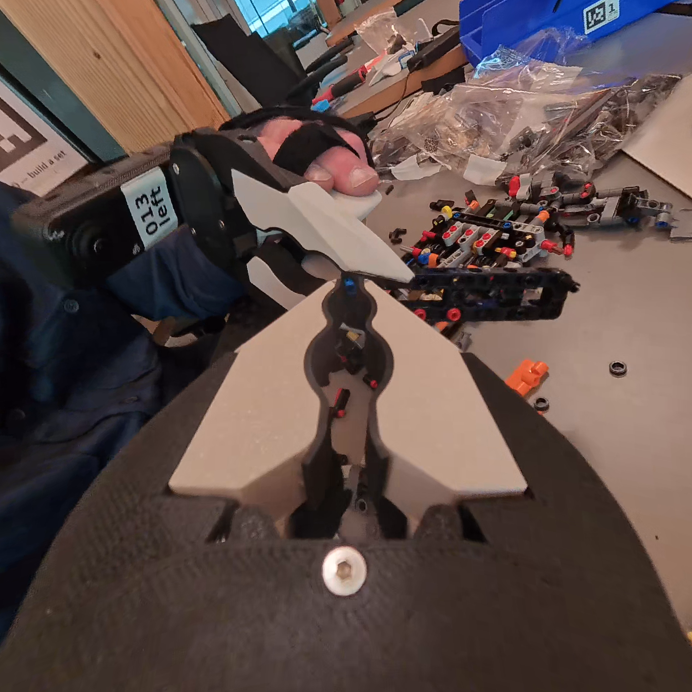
Which would the camera see as farther away: the partly built chassis at (504, 231) or the blue pin at (348, 284)?

The partly built chassis.

is the spot at pixel (622, 487) behind the spot at pixel (194, 186) depth-wise
Yes or no?

No.

Please tell me the depth of the spot at pixel (323, 308) as seen from the camera.

Roughly 4.4 in.

Distance of the partly built chassis at (504, 231) relative to the blue pin at (348, 284)?

Roughly 7.5 in.

what depth is the spot at pixel (244, 275) at

Roughly 8.8 in.

Looking at this photo, what's the depth of the spot at pixel (595, 114)?

Roughly 12.0 in.

What's the range from the camera to the spot at pixel (510, 314)?

Roughly 6.4 in.

Give me the direct distance from the spot at pixel (244, 275) to the spot at pixel (622, 487).

Roughly 8.7 in.

